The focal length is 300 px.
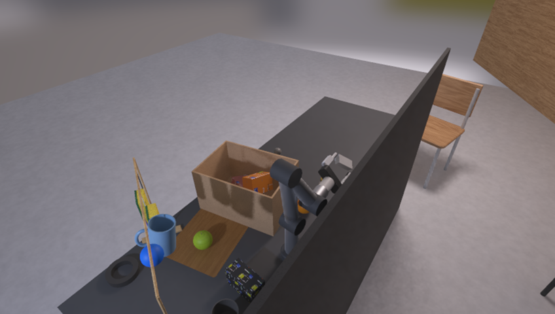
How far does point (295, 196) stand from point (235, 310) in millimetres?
431

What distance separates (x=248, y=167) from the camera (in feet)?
4.857

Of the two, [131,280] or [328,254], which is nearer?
[328,254]

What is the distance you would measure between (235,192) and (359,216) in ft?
1.587

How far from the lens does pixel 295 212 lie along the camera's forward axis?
3.283 feet

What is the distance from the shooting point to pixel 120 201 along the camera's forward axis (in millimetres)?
2582

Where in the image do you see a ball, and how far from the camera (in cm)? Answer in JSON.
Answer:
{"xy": [155, 255], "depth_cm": 74.4}

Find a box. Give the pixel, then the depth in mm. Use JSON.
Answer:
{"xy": [244, 280], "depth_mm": 1019}

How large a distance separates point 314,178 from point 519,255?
1688 millimetres

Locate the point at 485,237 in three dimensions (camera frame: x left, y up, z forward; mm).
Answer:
(-1531, -595, 2223)

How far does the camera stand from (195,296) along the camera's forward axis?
3.482ft

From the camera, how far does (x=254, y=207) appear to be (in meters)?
1.208

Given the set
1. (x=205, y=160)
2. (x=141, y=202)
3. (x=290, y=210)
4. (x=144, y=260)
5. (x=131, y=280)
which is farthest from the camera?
(x=205, y=160)

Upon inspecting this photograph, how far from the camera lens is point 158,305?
103.5cm

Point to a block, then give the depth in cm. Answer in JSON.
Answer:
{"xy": [343, 162], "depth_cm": 119.5}

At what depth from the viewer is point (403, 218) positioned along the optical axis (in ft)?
7.808

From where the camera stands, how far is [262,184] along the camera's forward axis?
4.252 ft

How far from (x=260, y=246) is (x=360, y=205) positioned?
453 millimetres

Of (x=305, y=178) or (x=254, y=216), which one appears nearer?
(x=254, y=216)

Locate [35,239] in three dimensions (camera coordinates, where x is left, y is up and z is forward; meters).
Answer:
(1.821, -0.622, 2.267)
